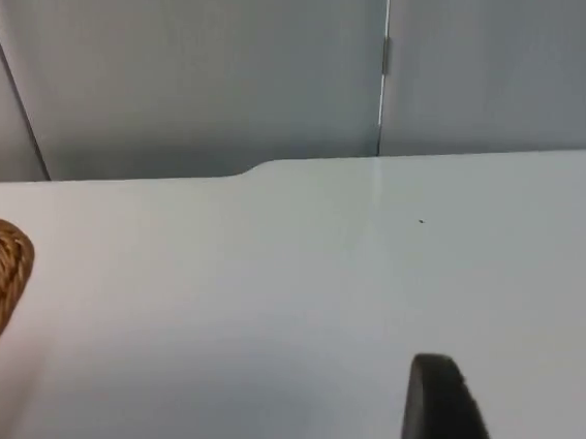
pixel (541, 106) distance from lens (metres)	0.715
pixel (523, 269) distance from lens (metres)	0.578
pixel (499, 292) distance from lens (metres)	0.557
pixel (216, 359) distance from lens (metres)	0.509
